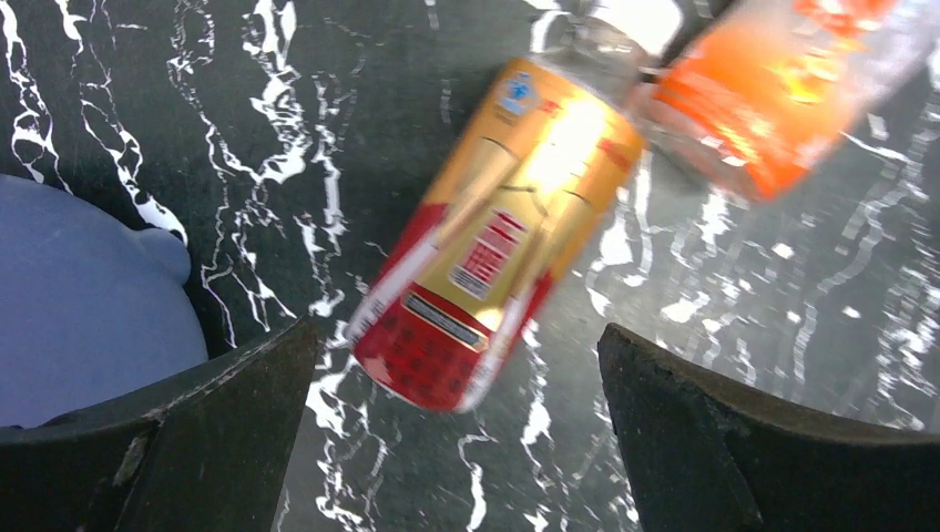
If the robot collected items in top-down order as shown in the photo, which of the plastic bottle at pixel column 517, row 200 or the white bottle cap at pixel column 641, row 22 would be collected later? -> the plastic bottle
Would you need to subtract from the white bottle cap at pixel column 641, row 22's x-coordinate to reach the centre's x? -> yes
If the photo were a map with north at the top, would the white bottle cap at pixel column 641, row 22 be south of the plastic bottle at pixel column 517, row 200? -> no
